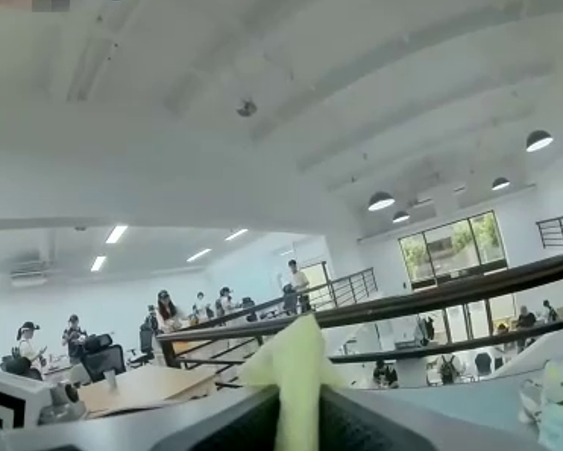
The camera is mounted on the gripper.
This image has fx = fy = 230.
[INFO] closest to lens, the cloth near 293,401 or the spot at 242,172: cloth near 293,401
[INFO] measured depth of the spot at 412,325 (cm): 636
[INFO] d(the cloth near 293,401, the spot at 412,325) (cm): 829
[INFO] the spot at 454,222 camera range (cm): 521
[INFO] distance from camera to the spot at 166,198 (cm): 247
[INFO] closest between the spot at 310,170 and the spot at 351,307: spot at 351,307
